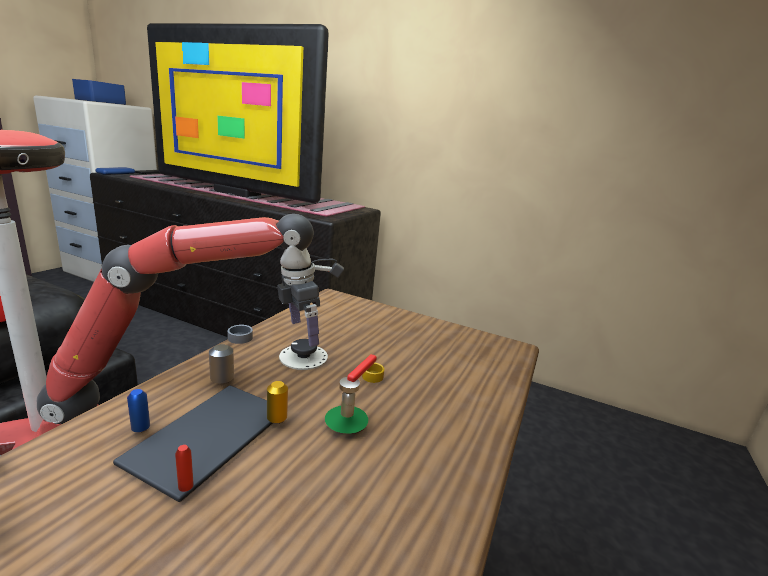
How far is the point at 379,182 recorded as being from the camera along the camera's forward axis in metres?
2.553

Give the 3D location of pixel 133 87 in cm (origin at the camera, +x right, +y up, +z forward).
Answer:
(-189.6, 151.8, 318.5)

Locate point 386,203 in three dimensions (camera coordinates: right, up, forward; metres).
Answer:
(0.015, 0.517, 2.572)

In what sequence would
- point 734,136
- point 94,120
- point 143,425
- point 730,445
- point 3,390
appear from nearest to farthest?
point 143,425 < point 3,390 < point 734,136 < point 730,445 < point 94,120

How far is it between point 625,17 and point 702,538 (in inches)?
84.31

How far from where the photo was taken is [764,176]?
1.799m

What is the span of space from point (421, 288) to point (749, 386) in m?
1.711

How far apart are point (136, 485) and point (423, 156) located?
214.8 centimetres

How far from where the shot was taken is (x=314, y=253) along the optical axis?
7.031 feet

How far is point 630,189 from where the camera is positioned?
6.619 feet

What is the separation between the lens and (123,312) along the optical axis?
87.0 cm

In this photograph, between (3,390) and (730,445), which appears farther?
(730,445)

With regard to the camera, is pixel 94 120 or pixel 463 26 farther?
pixel 94 120

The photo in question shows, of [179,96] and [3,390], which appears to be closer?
[3,390]

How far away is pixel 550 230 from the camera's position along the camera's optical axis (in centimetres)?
221.9

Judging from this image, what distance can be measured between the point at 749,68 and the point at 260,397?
2.256 m

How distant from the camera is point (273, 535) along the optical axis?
0.552m

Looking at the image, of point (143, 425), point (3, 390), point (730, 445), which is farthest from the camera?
point (730, 445)

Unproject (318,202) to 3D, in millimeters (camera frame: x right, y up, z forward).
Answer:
(-376, 491, 2418)

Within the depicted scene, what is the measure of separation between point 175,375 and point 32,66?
3.378 meters

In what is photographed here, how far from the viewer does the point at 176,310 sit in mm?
2729

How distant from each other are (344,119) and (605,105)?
140.5 centimetres

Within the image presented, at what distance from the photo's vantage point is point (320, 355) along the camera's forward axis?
3.228 feet
